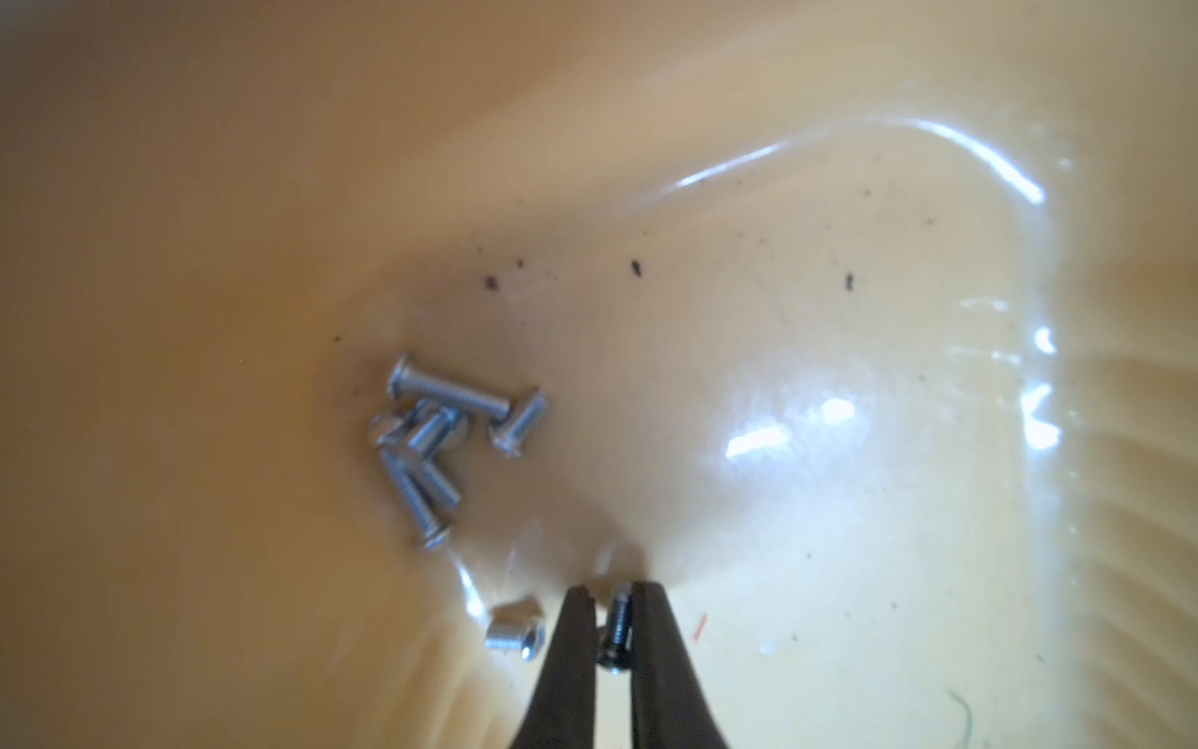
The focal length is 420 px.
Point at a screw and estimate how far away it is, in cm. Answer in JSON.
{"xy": [509, 432], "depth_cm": 8.8}
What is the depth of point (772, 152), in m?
0.072
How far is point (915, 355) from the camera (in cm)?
8.2
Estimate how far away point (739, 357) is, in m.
0.084
